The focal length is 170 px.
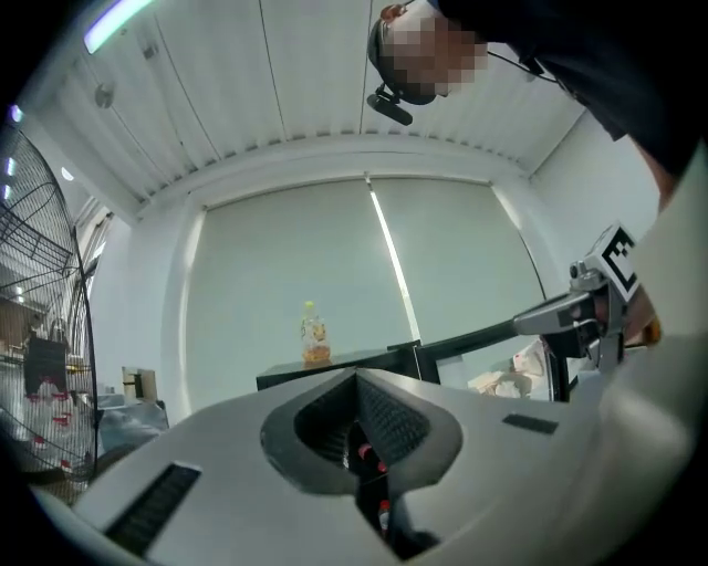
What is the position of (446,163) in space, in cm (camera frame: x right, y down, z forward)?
(100.6, -133.4, 142.8)

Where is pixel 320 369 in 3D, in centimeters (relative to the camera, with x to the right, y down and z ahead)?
(-7.8, 19.7, 35.8)

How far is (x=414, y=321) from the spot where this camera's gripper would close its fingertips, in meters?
1.066

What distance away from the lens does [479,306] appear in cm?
112.6

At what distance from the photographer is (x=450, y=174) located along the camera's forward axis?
1.498 meters

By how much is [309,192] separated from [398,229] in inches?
34.87

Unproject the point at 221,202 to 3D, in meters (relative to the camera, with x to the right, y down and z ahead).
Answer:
(-1.367, -0.857, 1.349)

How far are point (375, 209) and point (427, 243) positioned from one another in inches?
20.76

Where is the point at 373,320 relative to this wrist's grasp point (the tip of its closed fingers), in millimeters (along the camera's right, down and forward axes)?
(120, 176, 963)

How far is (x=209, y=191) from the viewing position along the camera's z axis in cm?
124.7

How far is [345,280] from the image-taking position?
115.1 cm

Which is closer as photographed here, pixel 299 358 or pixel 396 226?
pixel 299 358

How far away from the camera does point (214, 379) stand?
0.891 metres

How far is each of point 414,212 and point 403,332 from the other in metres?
1.026

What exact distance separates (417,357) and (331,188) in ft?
5.108

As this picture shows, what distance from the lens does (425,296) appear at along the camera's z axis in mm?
1133

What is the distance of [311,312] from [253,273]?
856 mm

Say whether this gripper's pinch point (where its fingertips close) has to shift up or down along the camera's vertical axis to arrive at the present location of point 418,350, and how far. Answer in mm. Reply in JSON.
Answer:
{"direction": "down", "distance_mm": 104}

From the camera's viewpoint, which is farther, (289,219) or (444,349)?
(289,219)

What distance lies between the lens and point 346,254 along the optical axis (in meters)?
1.209

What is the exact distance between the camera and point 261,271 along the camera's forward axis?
1152mm

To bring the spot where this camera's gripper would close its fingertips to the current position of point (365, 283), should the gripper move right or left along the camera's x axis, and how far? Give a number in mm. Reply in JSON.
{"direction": "right", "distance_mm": 74}

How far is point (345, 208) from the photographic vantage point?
1347 mm

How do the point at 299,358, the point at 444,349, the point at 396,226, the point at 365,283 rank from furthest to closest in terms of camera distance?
1. the point at 396,226
2. the point at 365,283
3. the point at 299,358
4. the point at 444,349

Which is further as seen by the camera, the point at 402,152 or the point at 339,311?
the point at 402,152

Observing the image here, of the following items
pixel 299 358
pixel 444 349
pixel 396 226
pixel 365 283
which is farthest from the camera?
pixel 396 226

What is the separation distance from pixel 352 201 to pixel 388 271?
719mm
